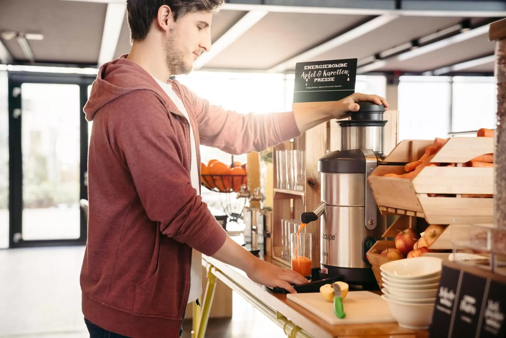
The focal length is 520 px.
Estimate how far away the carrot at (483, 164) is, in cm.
129.9
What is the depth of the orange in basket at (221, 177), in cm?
322.5
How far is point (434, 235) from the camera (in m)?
1.291
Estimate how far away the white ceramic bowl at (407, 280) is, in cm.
108.9
